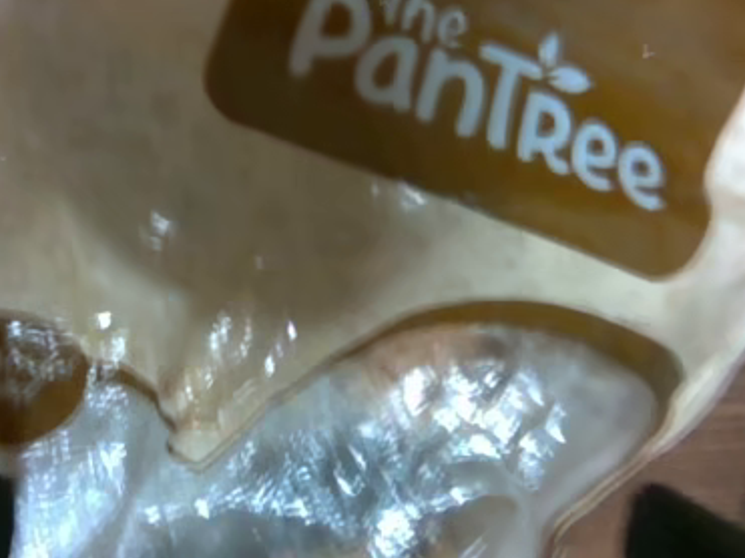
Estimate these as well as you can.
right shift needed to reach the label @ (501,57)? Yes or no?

yes

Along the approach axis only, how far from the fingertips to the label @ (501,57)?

Roughly 1.6 cm ahead of the tips.

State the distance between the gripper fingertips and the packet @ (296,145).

It's 5.3 cm.

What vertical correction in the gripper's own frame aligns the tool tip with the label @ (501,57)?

Go 6.2 cm up.

